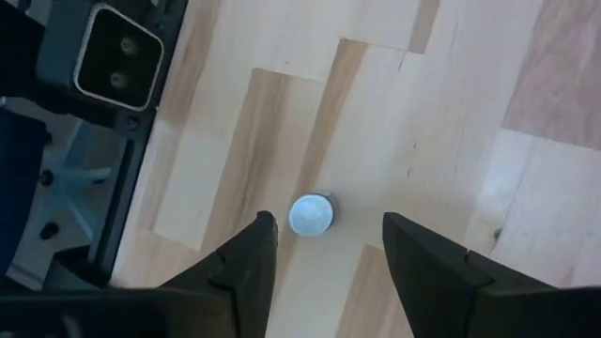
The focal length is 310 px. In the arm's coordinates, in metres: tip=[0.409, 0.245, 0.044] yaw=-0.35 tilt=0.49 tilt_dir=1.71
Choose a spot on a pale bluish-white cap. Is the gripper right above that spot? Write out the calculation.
Pale bluish-white cap: pixel (312, 210)
Spot straight below the gripper: (346, 214)
Gap right in the picture ≈ -0.011 m
Gap up in the picture ≈ 0.003 m
Picture right, in the arm's axes = (cos(yaw), sin(yaw)) = (cos(-0.35), sin(-0.35)) = (0.939, -0.343)
Picture up, in the arm's axes = (-sin(yaw), cos(yaw)) = (0.343, 0.939)
Move = gap right × picture right + gap up × picture up = -0.011 × (0.939, -0.343) + 0.003 × (0.343, 0.939) = (-0.009, 0.007) m
New position = tip + move = (0.409, 0.245) + (-0.009, 0.007) = (0.400, 0.252) m
Length of the move = √((-0.009)² + 0.007²) = 0.011 m
Lined up (within 0.02 m)? 0.011 < 0.02, so yes
